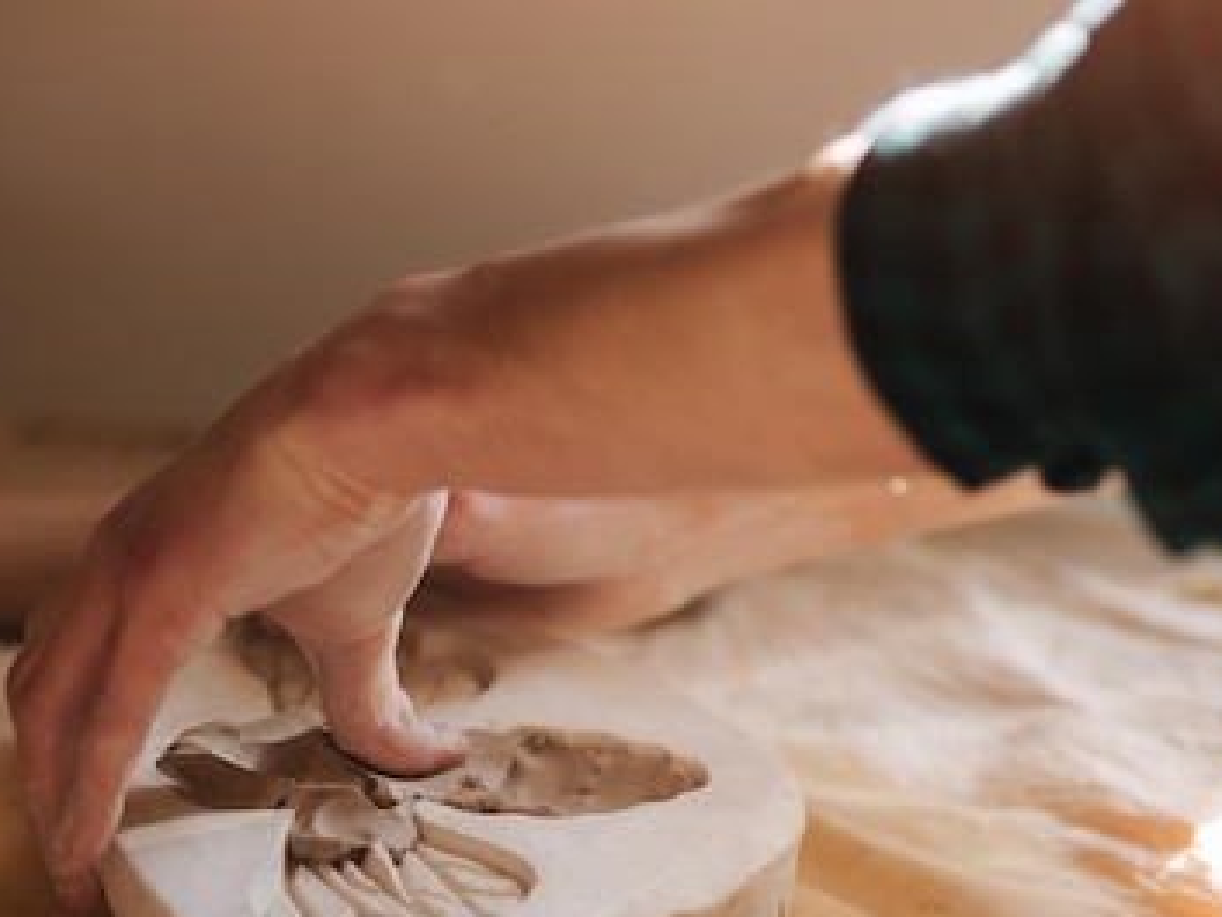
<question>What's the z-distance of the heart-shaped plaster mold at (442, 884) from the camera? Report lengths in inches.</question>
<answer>About 37 in.</answer>
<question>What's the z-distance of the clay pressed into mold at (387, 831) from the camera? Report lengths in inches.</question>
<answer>About 38 in.</answer>
